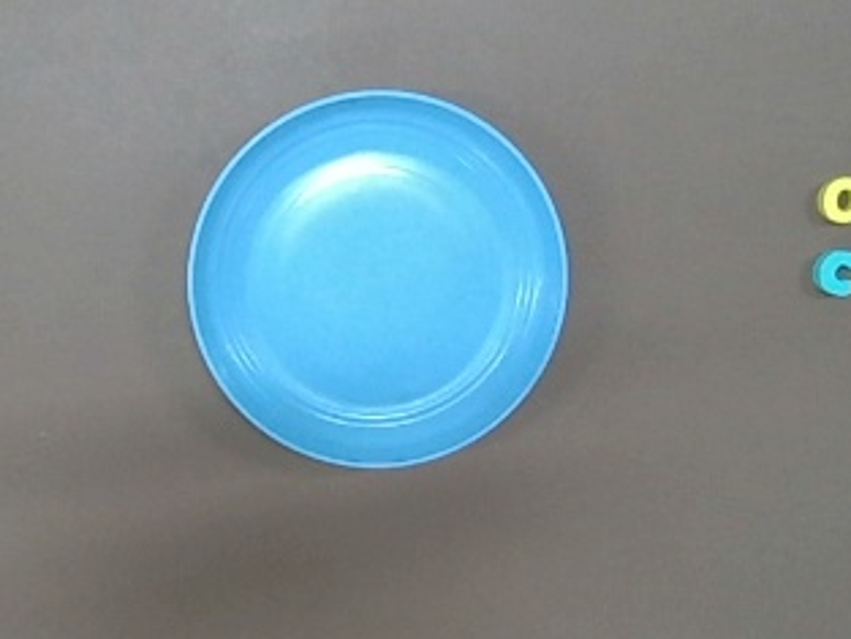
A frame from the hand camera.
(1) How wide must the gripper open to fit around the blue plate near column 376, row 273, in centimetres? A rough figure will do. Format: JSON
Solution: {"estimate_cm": 20}
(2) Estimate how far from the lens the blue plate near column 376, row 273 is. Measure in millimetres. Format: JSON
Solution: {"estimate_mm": 565}
